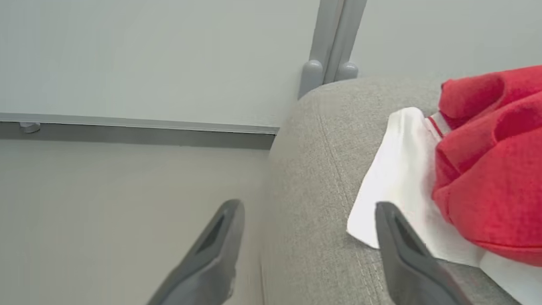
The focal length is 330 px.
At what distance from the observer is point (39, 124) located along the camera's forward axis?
0.742m

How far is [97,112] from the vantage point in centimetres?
66.5

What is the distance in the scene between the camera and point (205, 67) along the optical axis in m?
0.622

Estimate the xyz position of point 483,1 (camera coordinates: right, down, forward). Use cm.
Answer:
(37.8, -26.9, 57.7)

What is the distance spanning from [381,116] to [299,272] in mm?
161

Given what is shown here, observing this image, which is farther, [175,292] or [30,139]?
[30,139]

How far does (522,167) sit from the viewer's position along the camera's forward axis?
15.3cm

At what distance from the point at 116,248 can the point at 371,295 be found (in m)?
0.478

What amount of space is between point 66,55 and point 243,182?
0.378 metres

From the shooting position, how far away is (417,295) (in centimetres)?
7.1

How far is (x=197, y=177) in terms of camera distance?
685 millimetres

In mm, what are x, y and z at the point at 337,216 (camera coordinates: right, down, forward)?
(51, 49, 245)

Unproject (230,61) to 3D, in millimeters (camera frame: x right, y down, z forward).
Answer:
(-71, -163, 619)

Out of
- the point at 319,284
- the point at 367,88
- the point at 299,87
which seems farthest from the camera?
the point at 299,87

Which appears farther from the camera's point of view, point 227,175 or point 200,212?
point 227,175

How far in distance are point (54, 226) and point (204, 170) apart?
27.8cm

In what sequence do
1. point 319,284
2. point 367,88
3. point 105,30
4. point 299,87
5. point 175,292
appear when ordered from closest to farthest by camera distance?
1. point 175,292
2. point 319,284
3. point 367,88
4. point 105,30
5. point 299,87

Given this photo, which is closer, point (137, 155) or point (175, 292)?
point (175, 292)

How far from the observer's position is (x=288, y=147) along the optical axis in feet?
1.149

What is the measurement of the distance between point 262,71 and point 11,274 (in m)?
0.519

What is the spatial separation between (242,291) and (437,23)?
584 mm

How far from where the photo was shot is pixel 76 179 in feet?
2.133

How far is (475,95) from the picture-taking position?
0.748 feet
